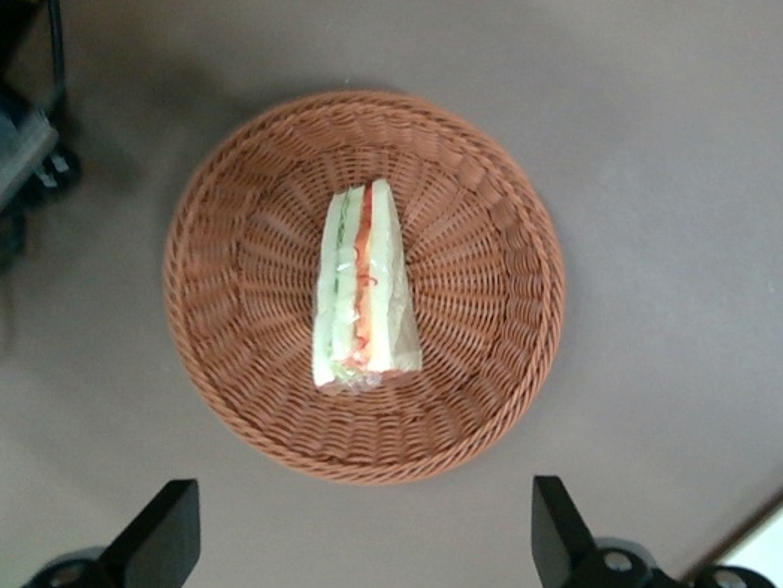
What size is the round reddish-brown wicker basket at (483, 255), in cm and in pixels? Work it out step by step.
Physical size ~ 29.0 cm
Edges: (165, 287), (564, 287)
Size in pixels = 564 - 165 = 399 px
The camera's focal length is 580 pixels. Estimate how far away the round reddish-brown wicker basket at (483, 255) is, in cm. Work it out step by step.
Distance = focal length * physical size / size in pixels = 580 * 29.0 / 399 = 42.2 cm
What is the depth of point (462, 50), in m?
0.441
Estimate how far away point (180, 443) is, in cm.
50.6
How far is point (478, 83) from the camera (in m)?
0.445
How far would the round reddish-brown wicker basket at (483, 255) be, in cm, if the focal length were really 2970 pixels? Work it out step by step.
Distance = focal length * physical size / size in pixels = 2970 * 29.0 / 399 = 215.9 cm
